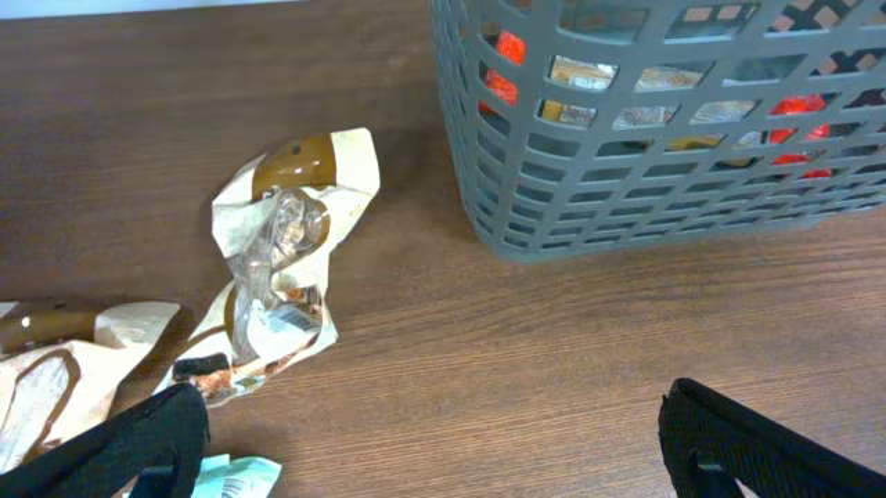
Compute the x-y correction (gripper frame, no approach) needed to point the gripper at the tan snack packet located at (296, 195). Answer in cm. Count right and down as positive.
[-10.4, 3.3]
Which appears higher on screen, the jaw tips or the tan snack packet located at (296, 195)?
the tan snack packet located at (296, 195)
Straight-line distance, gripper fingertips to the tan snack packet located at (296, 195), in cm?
25.6
